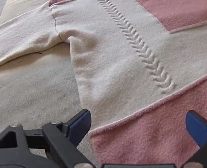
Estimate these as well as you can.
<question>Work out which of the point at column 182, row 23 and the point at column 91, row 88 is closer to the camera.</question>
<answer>point at column 91, row 88</answer>
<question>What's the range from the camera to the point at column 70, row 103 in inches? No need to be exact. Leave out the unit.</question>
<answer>9</answer>
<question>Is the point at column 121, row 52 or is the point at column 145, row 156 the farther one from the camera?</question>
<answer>point at column 121, row 52</answer>
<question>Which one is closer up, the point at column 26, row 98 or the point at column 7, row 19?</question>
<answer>point at column 26, row 98</answer>
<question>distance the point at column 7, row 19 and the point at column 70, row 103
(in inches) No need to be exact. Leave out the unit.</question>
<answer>12</answer>
